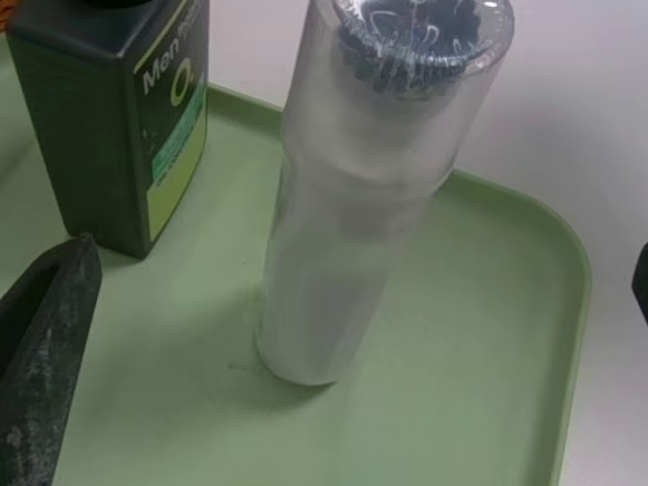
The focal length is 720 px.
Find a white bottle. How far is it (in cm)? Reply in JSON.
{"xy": [407, 33], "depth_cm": 12.4}
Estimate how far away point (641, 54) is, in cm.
36.2
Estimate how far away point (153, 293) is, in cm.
26.2
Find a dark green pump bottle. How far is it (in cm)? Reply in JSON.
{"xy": [110, 13], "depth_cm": 18.5}
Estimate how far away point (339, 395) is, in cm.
25.2
